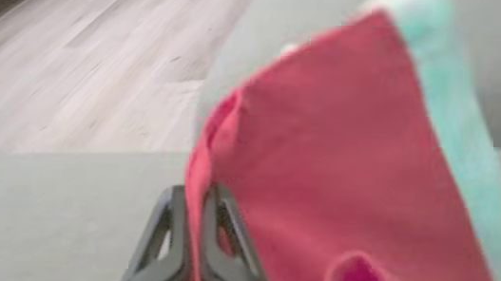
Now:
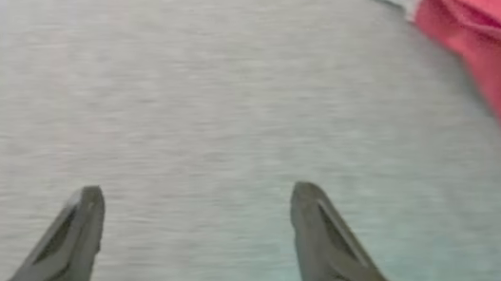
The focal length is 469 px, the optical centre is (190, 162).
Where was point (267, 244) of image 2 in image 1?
out of view
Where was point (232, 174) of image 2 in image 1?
out of view
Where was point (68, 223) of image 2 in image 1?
on the gripper
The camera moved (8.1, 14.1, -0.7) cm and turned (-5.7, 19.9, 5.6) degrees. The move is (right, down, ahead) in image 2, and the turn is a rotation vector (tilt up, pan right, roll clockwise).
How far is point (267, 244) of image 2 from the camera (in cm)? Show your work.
In image 1: out of view, so can't triangulate
Depth by eye ≈ 13.6 cm
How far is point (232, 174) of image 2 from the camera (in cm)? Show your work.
In image 1: out of view, so can't triangulate
Depth by eye ≈ 15.3 cm
